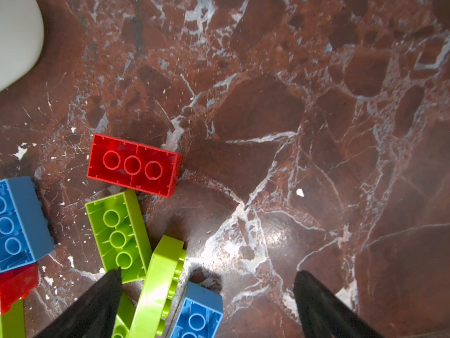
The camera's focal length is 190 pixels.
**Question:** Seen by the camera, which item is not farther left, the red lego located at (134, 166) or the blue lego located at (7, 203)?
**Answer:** The red lego

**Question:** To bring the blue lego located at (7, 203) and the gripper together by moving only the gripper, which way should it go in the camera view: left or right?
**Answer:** Left

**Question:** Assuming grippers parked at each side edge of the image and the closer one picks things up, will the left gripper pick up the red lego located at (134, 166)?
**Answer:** Yes

